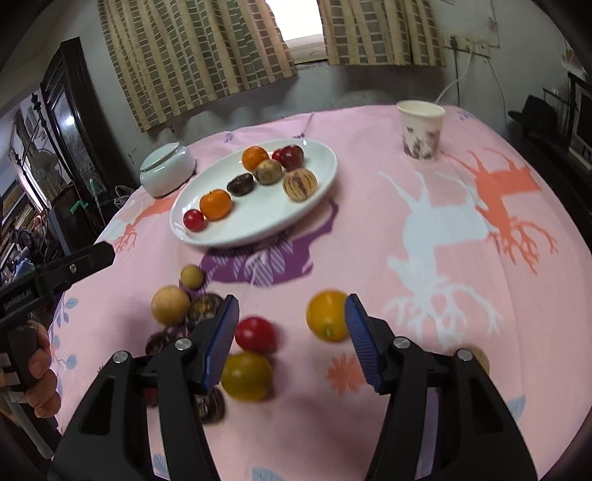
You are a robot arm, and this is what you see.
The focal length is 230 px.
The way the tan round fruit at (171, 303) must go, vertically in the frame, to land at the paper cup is up.
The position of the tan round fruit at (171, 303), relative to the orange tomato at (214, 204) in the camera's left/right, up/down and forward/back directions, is 17 millimetres to the left, 111 millimetres down and 90 millimetres back.
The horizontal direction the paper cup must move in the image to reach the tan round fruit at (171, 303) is left.
